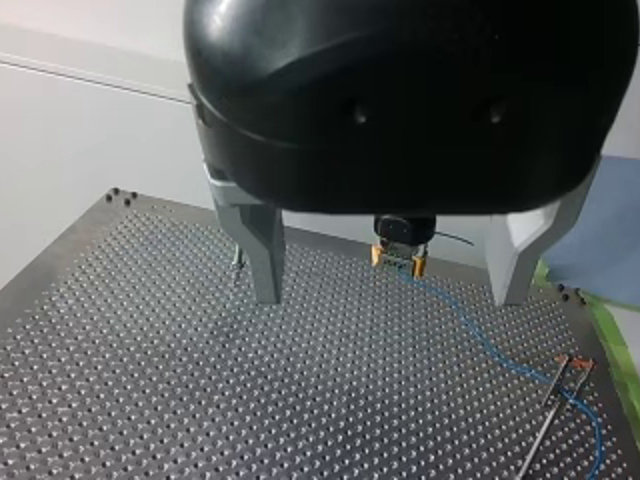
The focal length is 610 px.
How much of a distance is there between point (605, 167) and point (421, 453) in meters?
0.994

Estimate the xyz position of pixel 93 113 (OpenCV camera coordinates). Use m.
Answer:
(-0.535, -0.299, 1.474)

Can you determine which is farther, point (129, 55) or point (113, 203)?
point (129, 55)

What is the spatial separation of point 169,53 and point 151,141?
0.306 metres

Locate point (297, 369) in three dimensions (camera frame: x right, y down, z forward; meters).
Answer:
(-0.028, 0.155, 0.726)

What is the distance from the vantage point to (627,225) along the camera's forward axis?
1216 millimetres

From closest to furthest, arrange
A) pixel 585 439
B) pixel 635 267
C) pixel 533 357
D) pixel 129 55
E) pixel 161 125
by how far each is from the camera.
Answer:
1. pixel 585 439
2. pixel 533 357
3. pixel 635 267
4. pixel 161 125
5. pixel 129 55

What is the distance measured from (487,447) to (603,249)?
2.115 feet

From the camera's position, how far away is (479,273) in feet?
3.345

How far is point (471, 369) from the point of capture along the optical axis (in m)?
0.785

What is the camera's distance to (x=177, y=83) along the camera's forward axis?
1492mm

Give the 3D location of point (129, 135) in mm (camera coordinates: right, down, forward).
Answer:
(-456, -251, 1489)

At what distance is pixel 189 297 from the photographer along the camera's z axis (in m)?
0.816

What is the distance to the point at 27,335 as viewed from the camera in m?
0.697

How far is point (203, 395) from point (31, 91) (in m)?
1.105

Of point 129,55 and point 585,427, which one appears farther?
point 129,55

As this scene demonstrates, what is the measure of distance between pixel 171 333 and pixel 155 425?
14.8 centimetres

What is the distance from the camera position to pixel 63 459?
562mm

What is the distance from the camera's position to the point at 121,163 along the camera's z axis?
152.7cm

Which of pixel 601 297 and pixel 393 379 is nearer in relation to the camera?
pixel 393 379

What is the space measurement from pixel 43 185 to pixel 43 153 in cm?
8.9

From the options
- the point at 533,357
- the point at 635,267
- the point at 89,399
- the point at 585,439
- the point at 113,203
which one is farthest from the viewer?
the point at 635,267

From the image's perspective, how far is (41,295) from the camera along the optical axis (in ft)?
2.508
